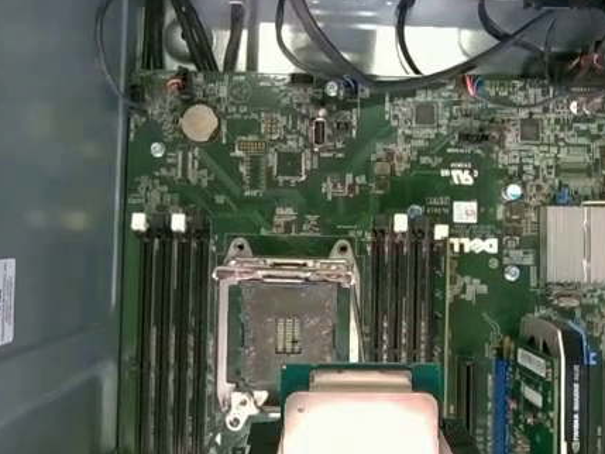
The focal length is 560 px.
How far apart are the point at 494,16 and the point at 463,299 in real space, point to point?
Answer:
I get 163 millimeters.
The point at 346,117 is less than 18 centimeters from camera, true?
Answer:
No
